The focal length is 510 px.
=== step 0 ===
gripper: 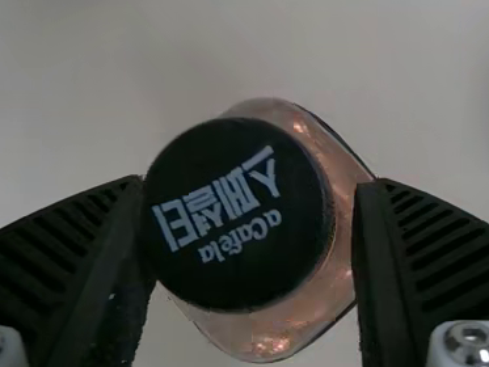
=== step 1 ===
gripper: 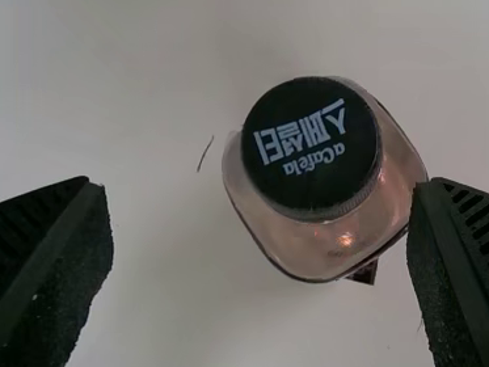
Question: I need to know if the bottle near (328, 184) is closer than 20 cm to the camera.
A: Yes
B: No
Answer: A

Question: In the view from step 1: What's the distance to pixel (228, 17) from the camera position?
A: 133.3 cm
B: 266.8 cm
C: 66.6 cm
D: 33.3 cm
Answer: D

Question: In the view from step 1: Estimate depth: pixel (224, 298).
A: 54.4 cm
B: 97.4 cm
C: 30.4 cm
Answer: C

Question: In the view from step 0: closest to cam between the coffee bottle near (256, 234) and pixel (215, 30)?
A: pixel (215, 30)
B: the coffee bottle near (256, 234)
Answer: B

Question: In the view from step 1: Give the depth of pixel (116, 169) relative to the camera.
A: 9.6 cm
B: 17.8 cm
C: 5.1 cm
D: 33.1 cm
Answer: D

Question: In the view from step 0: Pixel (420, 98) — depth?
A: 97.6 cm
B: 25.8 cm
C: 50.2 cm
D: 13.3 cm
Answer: B

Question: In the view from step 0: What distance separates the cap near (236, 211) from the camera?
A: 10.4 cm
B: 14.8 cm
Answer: A

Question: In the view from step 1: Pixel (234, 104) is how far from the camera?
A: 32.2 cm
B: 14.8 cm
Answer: A

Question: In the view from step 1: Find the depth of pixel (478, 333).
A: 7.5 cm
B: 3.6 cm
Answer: A

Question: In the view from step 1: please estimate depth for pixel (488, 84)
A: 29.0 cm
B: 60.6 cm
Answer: A

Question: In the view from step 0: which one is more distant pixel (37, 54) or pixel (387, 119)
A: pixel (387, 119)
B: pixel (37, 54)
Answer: B

